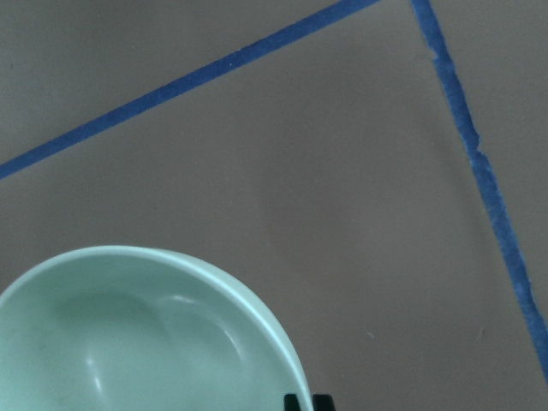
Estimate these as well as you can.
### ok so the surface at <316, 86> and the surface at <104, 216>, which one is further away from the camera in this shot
The surface at <104, 216>

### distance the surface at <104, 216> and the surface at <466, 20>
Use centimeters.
25.9 cm

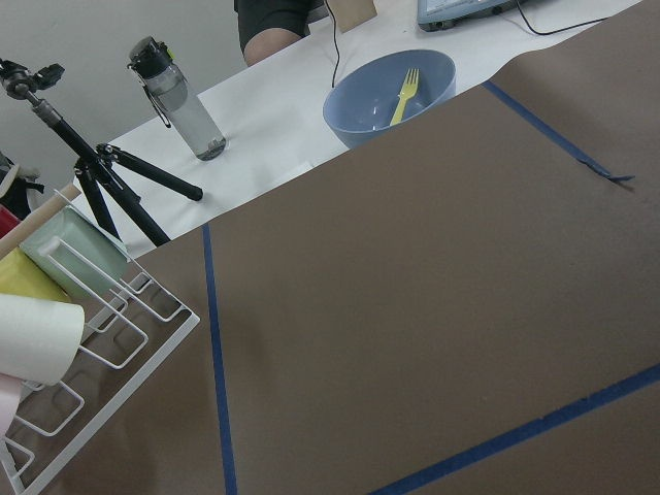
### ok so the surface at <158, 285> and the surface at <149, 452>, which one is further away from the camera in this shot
The surface at <158, 285>

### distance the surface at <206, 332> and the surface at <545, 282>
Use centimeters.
32.7 cm

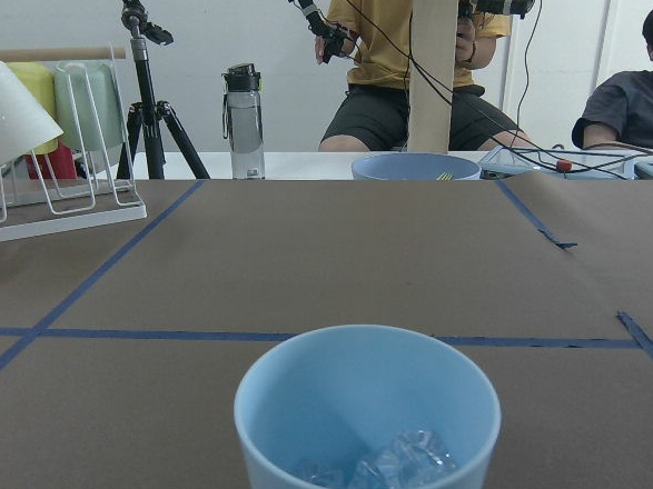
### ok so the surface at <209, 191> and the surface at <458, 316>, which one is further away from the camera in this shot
The surface at <209, 191>

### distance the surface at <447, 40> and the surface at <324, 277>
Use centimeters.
94.3 cm

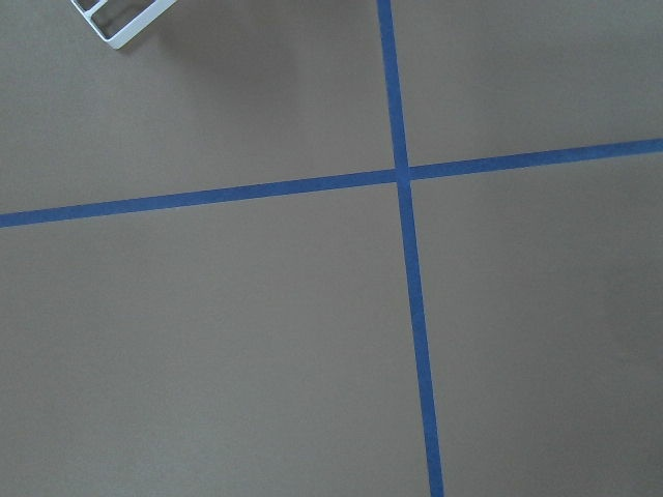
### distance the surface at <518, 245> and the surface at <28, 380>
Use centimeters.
38.7 cm

